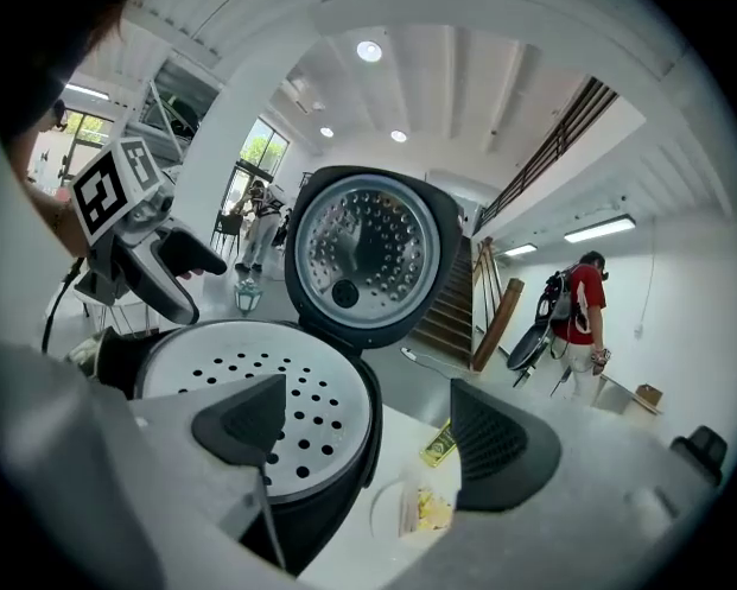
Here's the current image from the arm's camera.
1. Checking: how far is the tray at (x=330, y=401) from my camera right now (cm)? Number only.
21.6
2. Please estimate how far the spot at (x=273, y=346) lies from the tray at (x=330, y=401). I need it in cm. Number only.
12.4
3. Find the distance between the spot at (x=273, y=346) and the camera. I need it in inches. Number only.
10.1
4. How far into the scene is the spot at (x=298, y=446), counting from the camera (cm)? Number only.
13.9
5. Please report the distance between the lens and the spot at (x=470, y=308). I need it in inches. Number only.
116.8
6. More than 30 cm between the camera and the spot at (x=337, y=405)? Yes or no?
No
